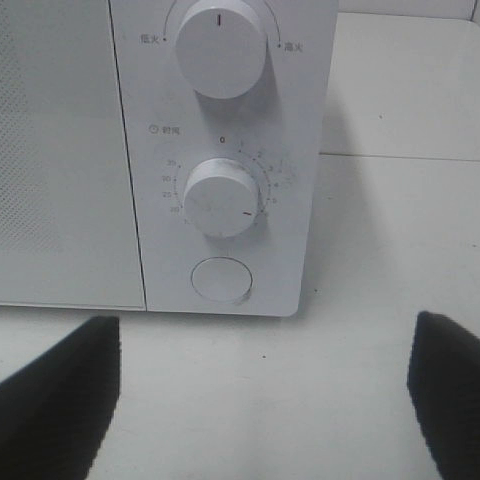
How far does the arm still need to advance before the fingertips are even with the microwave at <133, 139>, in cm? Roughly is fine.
around 14 cm

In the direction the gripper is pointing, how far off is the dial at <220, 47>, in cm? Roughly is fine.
around 11 cm

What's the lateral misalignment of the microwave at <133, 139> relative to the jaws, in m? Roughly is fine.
left by 0.06 m

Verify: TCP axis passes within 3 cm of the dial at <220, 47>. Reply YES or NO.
NO

